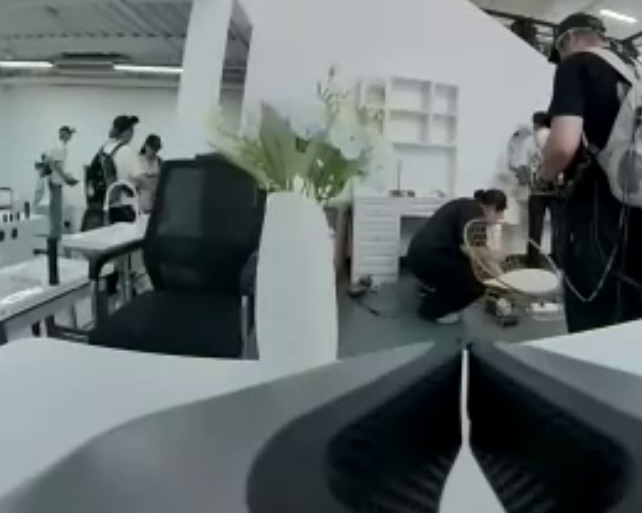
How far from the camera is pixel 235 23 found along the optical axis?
3459 mm

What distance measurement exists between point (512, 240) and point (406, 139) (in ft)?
5.42

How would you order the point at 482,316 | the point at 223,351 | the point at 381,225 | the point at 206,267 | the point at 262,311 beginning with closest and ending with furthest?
the point at 262,311
the point at 223,351
the point at 206,267
the point at 482,316
the point at 381,225

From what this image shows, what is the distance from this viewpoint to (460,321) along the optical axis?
2517 mm

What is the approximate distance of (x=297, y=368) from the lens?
1.203ft

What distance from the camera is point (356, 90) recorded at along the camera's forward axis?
348.2 cm

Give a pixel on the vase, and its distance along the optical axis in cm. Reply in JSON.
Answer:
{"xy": [290, 282], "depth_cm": 35.6}

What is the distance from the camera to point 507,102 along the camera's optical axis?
3.45 meters

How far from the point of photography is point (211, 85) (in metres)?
2.81

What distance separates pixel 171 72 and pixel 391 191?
160.38 inches

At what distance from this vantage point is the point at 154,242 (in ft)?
5.30

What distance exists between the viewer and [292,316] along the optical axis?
1.183 feet

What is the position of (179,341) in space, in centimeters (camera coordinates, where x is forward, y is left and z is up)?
(129.9, 46.3, -28.1)

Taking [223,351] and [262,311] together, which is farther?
[223,351]

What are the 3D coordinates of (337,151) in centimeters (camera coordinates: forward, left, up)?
(34.0, -1.2, 9.5)

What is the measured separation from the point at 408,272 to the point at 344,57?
7.297 feet

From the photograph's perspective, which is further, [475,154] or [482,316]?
[475,154]

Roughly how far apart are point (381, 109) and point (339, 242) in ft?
4.06
